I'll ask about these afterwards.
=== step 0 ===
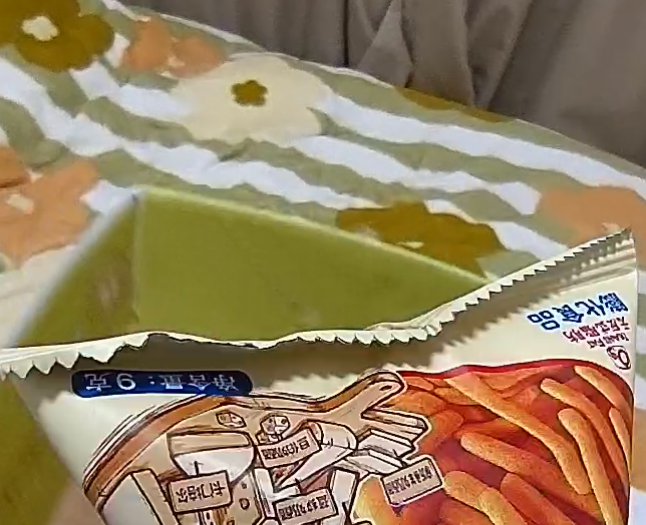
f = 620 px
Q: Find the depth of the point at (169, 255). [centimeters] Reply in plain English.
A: Measured from the camera, the point at (169, 255) is 39.3 cm away.
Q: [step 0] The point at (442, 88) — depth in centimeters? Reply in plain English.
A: The distance from the camera to the point at (442, 88) is 126.0 cm.
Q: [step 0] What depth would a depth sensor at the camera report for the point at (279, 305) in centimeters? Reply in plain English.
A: The camera sees the point at (279, 305) at a depth of 40.0 cm.
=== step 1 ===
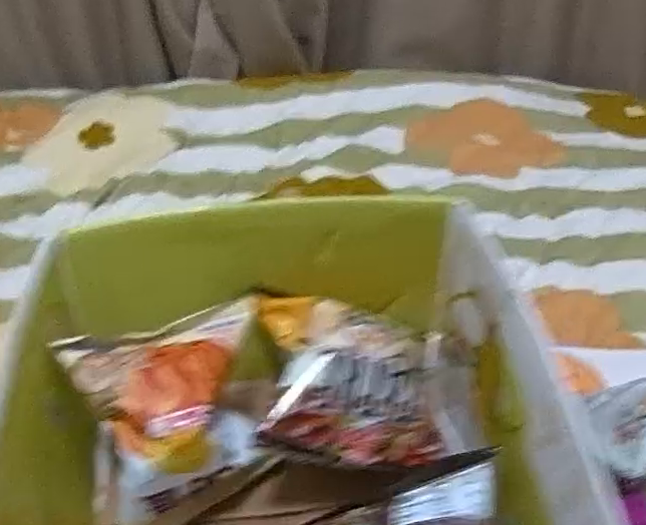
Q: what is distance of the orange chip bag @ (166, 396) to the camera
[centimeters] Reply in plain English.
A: The estimated depth of the orange chip bag @ (166, 396) from the camera is 31.5 cm.
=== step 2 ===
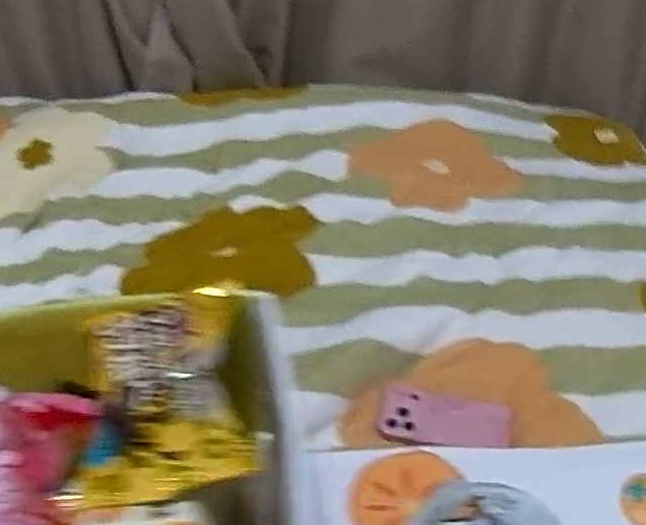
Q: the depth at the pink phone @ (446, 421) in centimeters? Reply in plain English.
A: The distance from the camera to the pink phone @ (446, 421) comes out to 66.2 cm.
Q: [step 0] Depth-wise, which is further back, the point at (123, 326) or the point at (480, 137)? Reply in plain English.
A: Measured from the camera, the farther of the point at (123, 326) and the point at (480, 137) is the point at (480, 137).
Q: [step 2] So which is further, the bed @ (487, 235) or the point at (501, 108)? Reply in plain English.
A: Comparing the bed @ (487, 235) with the point at (501, 108), the object at greater depth is the point at (501, 108).
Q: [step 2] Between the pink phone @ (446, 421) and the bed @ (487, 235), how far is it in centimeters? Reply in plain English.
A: The distance from the bed @ (487, 235) to the pink phone @ (446, 421) is 37.2 cm.
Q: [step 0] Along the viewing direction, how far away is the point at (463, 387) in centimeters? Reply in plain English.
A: The point at (463, 387) is at a depth of 8.6 cm.
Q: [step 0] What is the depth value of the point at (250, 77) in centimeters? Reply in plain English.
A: The range from the camera to the point at (250, 77) is 117.0 cm.
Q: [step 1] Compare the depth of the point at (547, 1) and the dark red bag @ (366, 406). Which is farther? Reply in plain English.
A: Measured from the camera, the farther of the point at (547, 1) and the dark red bag @ (366, 406) is the point at (547, 1).
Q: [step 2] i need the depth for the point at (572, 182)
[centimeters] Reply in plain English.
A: The distance from the camera to the point at (572, 182) comes out to 106.9 cm.
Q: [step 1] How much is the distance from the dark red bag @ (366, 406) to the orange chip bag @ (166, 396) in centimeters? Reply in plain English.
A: The vector from the dark red bag @ (366, 406) to the orange chip bag @ (166, 396) has a length of 11.0 cm.
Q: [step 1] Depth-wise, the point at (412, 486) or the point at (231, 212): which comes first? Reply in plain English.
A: Of the point at (412, 486) and the point at (231, 212), the camera is closer to the point at (412, 486).
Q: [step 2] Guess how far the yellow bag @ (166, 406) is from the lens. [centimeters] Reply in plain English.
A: The yellow bag @ (166, 406) has a depth from the camera of 27.5 cm.
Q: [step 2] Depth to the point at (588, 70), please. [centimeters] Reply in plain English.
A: Relative to the camera, the point at (588, 70) sits at a depth of 126.8 cm.
